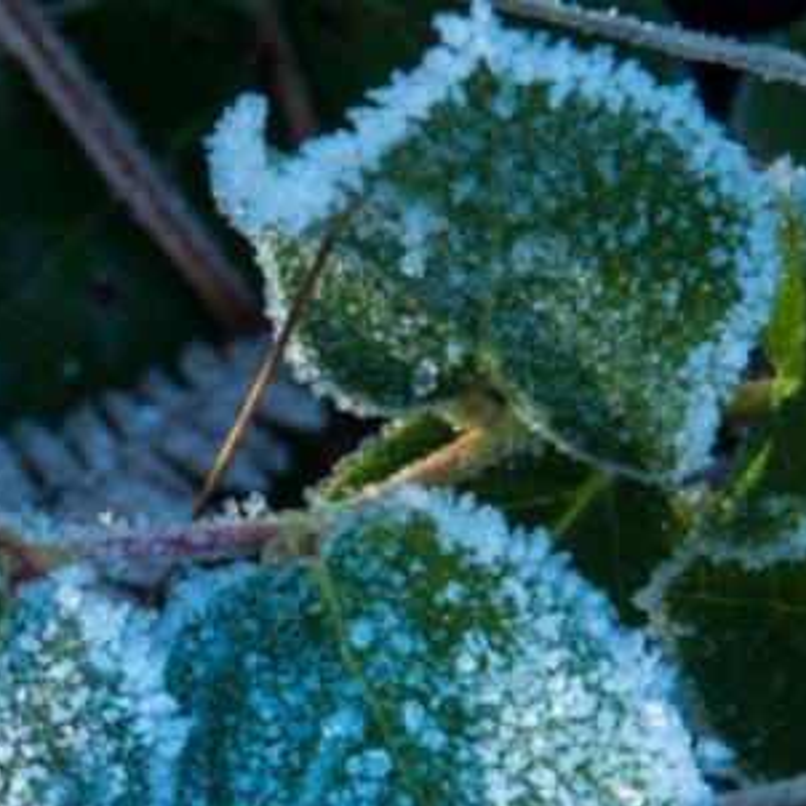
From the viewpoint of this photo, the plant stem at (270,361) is 18.7 cm away.
